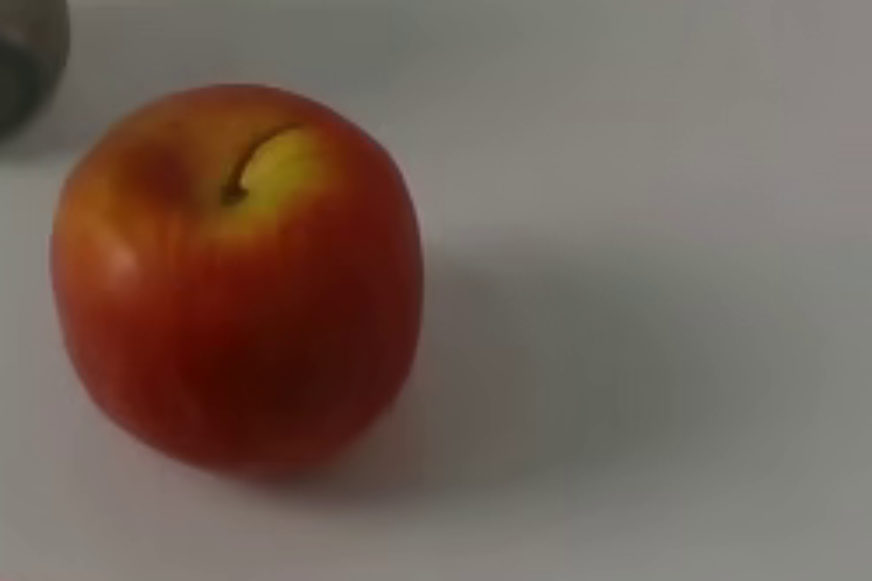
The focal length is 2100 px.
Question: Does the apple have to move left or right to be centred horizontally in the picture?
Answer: right

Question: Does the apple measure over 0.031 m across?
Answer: yep

